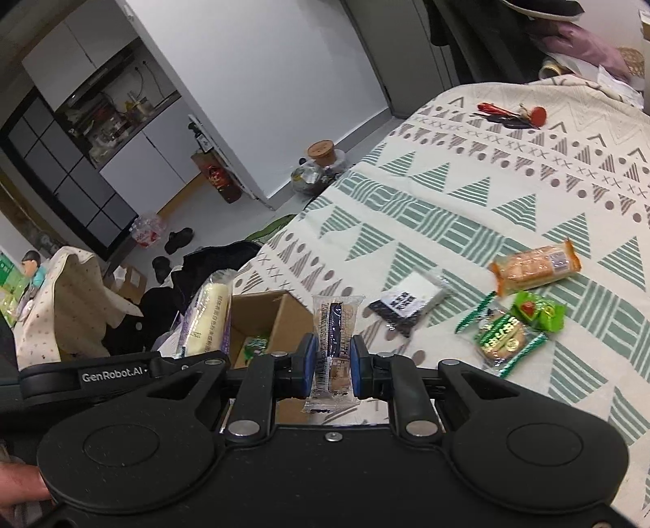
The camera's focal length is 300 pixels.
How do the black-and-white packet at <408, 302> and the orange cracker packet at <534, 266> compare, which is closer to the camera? The orange cracker packet, I think.
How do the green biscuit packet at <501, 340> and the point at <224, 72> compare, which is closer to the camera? The green biscuit packet at <501, 340>, I think.
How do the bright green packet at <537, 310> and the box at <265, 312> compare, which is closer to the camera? The bright green packet, I think.
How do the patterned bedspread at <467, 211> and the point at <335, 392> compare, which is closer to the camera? The point at <335, 392>, I think.
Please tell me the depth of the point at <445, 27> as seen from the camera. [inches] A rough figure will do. Somewhere near 25 inches.
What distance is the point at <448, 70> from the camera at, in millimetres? 1078 millimetres from the camera.
